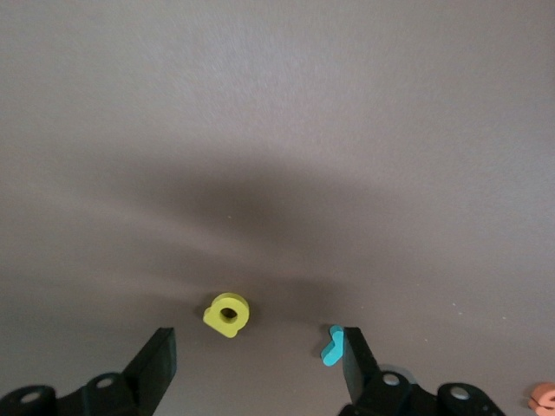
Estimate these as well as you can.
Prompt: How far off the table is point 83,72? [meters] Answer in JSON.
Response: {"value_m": 0.000}

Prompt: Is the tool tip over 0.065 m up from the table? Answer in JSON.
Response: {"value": false}

